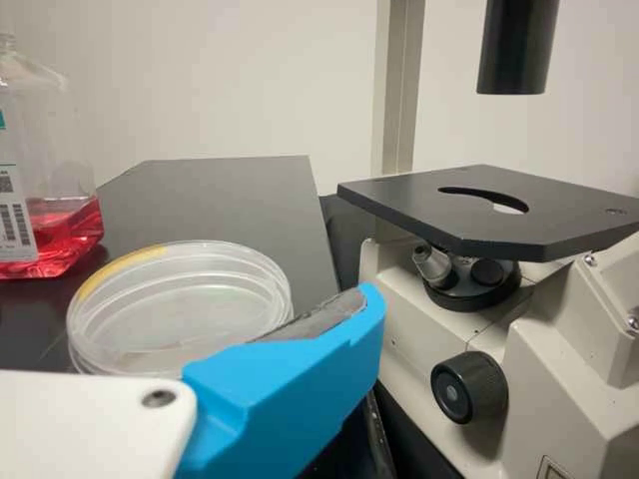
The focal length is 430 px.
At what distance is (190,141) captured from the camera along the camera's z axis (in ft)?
3.600

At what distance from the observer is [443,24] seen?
40.70 inches

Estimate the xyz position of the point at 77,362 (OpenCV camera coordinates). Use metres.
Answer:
(-0.105, 0.054, 0.190)

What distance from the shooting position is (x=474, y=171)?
17.14 inches

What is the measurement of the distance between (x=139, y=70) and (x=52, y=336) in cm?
97.3

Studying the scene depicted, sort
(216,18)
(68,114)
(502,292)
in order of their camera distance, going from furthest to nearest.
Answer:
(216,18) → (502,292) → (68,114)

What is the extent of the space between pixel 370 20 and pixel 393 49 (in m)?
0.707

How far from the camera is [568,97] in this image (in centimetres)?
104.2

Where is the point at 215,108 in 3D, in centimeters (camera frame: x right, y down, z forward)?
(-25.8, -32.0, 107.2)

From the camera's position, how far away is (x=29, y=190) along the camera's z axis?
0.849ft

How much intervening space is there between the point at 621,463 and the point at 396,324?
0.189m

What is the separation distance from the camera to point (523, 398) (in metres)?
0.278

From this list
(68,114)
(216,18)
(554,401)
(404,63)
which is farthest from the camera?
(216,18)

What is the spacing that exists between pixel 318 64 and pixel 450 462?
3.105 ft

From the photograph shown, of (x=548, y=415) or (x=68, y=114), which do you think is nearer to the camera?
(x=548, y=415)

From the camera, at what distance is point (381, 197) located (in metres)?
0.348

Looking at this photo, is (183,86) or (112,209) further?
(183,86)

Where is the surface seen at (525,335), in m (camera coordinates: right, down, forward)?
(0.128, 0.061, 0.274)

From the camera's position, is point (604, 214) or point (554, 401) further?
point (604, 214)

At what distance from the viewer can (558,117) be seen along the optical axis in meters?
1.061

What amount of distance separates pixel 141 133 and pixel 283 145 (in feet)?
1.147

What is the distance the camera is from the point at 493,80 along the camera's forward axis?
1.006 feet

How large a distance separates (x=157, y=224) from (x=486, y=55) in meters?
0.290
